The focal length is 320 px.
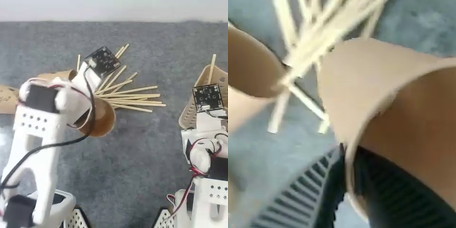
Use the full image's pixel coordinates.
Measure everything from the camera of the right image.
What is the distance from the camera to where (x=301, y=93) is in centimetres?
25.9

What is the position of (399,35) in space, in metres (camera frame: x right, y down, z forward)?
(0.041, -0.056, 0.227)

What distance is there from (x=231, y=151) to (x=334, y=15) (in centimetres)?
15.2

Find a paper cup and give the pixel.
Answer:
[437,120]

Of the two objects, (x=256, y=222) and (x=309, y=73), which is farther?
(x=309, y=73)

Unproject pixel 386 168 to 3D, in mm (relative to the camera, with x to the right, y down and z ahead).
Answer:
(15, 19, 113)

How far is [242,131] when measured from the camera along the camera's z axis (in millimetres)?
287

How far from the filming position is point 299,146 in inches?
10.75

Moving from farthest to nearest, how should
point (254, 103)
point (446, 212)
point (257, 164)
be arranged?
point (257, 164)
point (254, 103)
point (446, 212)

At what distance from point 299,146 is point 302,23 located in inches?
3.89

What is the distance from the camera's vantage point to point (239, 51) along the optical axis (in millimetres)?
245

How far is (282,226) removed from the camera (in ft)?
0.292

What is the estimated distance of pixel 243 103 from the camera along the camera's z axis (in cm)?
22.2

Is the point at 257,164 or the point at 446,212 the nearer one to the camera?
the point at 446,212

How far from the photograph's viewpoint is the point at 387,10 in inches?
8.83

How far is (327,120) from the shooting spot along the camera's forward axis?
0.259 metres

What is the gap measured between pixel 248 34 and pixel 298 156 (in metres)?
0.104

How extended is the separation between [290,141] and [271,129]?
19 millimetres
